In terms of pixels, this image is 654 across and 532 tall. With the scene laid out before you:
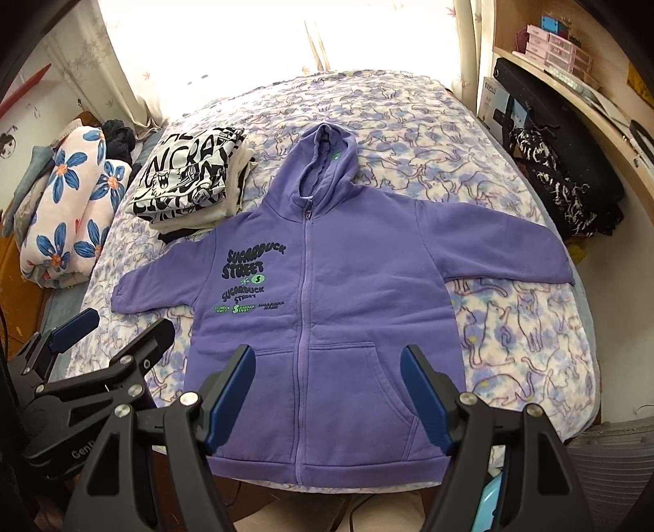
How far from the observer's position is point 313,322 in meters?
0.42

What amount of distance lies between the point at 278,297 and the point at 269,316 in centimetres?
4.1

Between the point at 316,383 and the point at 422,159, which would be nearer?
the point at 316,383

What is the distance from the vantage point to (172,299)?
49.5 centimetres

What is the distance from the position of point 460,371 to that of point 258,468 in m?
0.34

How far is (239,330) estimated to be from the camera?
43.2cm

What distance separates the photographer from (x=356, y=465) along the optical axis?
0.28 metres

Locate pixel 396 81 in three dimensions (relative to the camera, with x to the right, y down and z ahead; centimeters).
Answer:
(28.5, -83.5, 76.9)

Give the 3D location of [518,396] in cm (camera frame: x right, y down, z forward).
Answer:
(30.3, 18.3, 28.0)

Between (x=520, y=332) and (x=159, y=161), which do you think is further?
(x=159, y=161)

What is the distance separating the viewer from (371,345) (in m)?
0.38

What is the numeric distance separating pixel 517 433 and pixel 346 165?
56.8 centimetres

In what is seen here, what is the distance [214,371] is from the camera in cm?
39.5

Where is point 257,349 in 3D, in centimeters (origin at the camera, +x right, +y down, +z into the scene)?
(-12.1, 11.8, 40.9)

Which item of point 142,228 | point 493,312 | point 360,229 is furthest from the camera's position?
point 142,228

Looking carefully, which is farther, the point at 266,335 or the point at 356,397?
the point at 266,335

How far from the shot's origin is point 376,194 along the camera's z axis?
0.53 meters

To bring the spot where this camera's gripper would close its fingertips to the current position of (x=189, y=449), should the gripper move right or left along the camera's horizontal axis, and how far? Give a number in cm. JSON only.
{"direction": "left", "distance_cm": 4.3}

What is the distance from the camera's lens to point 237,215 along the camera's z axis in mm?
562

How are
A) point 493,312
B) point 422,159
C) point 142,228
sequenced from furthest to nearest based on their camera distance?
point 142,228 → point 422,159 → point 493,312

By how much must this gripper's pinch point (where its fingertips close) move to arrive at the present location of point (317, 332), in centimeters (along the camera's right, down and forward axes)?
(-1.8, 4.8, 27.7)

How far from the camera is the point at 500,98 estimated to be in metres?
0.72

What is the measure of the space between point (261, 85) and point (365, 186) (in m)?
1.11

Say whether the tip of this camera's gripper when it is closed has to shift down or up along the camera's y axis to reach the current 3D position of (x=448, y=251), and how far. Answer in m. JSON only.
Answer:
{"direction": "up", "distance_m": 0.093}

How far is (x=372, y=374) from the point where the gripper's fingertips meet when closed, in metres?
0.26

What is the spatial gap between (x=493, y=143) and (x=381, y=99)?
419mm

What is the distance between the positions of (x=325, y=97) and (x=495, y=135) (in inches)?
34.07
